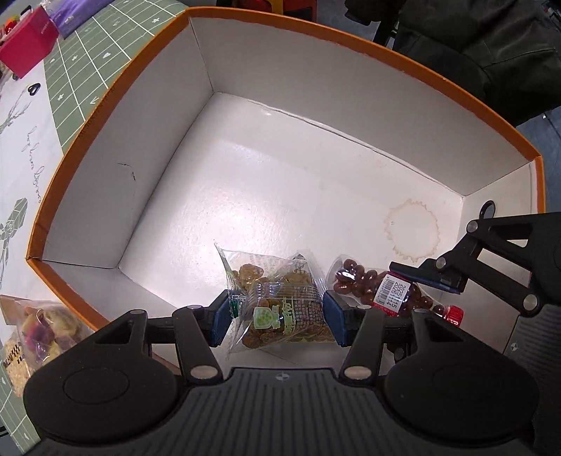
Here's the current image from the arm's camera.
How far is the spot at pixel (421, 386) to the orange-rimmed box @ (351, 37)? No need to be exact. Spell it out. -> Seventeen centimetres
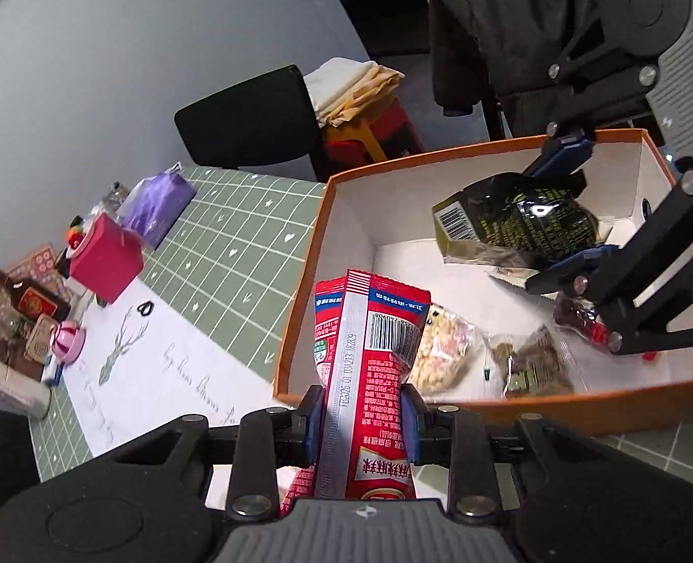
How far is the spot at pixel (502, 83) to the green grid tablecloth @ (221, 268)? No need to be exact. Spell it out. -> Fifty-four centimetres
